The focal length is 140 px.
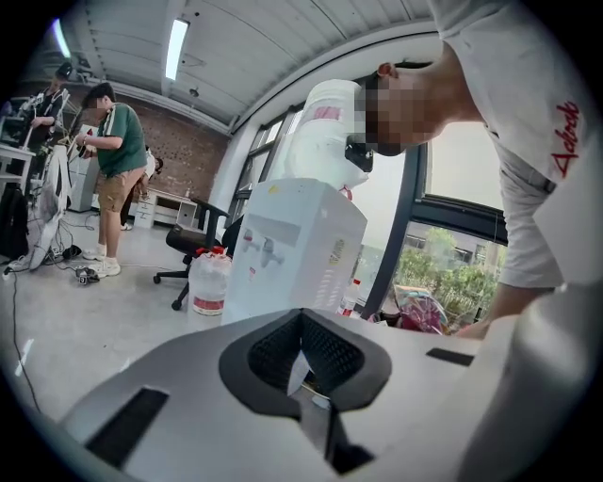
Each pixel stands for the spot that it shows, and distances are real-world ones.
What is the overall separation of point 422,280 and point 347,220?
2.168ft

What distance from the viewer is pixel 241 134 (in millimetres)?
2296

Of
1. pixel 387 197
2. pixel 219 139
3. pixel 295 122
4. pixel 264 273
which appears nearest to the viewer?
pixel 264 273

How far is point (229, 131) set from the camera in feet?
8.67

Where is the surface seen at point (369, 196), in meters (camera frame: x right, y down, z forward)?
(0.467, -0.311, 0.917)

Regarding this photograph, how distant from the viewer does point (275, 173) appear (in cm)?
178.8

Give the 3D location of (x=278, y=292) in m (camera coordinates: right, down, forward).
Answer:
(-0.053, 0.113, 0.295)

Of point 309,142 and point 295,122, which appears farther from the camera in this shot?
point 295,122

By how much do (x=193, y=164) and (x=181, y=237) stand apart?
3.00 meters

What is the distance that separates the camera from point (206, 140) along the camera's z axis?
2526mm

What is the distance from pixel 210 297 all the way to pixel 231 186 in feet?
7.78

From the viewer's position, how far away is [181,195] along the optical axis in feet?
8.33

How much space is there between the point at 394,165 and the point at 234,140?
324.3 centimetres

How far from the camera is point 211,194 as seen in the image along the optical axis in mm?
2870

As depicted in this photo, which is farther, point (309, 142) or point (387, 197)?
point (387, 197)

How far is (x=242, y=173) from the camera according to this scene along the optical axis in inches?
96.54

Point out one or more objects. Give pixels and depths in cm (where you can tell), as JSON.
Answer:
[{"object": "water jug", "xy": [209, 283]}, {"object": "dispenser", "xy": [297, 245], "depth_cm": 27.5}]

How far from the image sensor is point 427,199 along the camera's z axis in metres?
0.59
